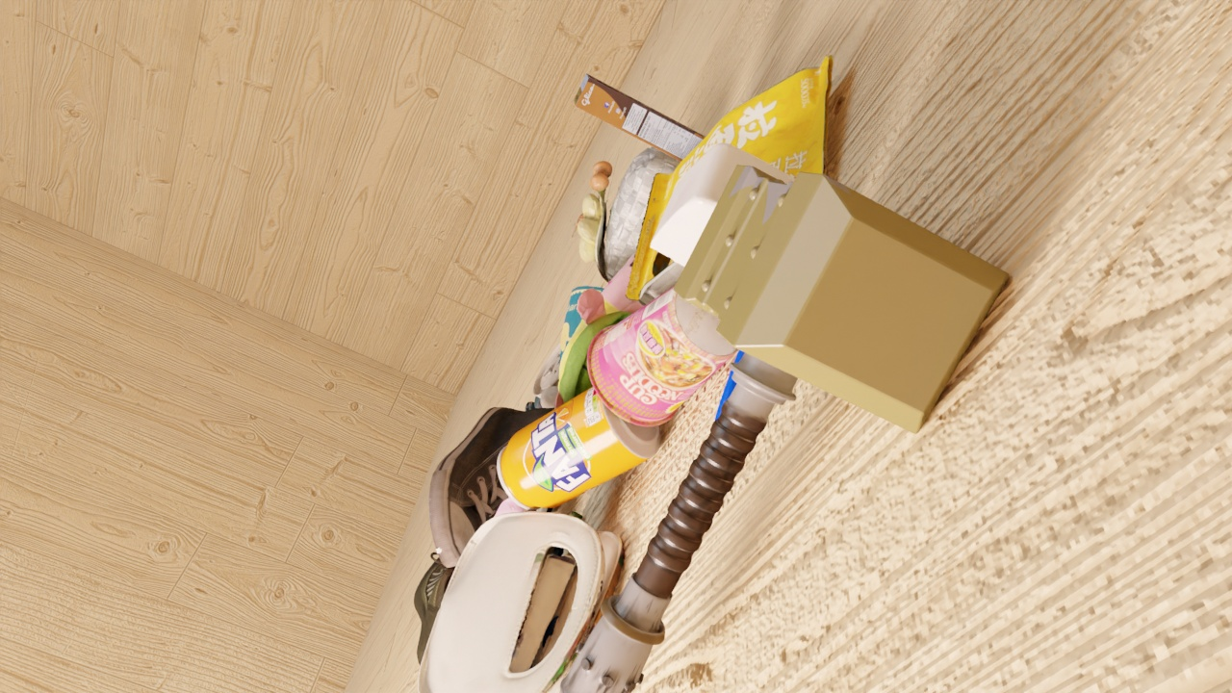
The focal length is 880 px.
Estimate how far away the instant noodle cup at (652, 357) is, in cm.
72.3
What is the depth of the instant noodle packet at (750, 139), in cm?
76.9
